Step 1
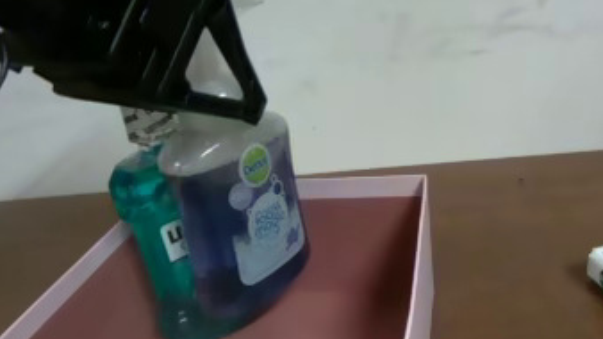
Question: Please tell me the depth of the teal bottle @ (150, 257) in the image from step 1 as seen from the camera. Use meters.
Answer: ~0.364 m

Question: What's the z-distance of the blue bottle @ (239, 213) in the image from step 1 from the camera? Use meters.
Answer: ~0.317 m

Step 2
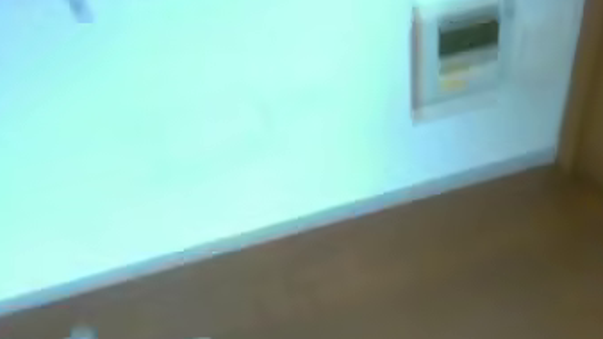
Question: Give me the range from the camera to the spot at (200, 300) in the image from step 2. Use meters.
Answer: ~0.692 m

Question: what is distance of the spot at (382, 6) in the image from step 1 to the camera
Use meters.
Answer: ~0.569 m

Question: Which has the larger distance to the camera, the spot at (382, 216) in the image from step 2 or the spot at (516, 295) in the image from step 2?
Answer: The spot at (382, 216) in the image from step 2

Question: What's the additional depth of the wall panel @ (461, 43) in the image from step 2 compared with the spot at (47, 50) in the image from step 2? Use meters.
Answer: ~0.097 m

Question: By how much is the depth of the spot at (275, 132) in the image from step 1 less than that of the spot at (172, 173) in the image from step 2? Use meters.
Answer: 0.389 m

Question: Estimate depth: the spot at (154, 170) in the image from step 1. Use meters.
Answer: ~0.346 m

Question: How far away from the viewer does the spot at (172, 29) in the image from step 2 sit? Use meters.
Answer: ~0.622 m

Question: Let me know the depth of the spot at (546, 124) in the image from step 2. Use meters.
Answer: ~0.836 m

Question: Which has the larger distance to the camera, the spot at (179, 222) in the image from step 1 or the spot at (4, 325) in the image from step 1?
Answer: The spot at (4, 325) in the image from step 1

